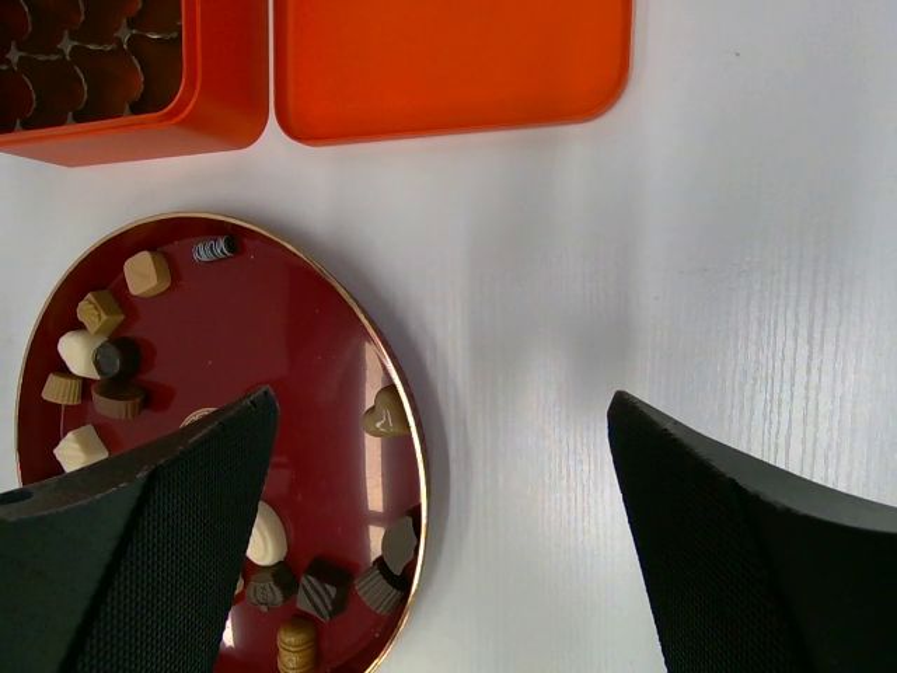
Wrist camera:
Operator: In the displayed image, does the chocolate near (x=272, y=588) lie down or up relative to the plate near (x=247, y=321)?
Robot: Down
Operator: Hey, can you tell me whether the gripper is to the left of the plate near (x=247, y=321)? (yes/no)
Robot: No
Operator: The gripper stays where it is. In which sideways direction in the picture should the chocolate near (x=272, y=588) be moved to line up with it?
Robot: Right
